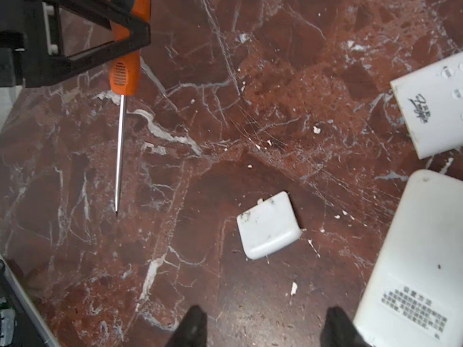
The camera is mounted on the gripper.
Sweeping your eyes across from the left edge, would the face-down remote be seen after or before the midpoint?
After
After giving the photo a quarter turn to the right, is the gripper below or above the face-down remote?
Above
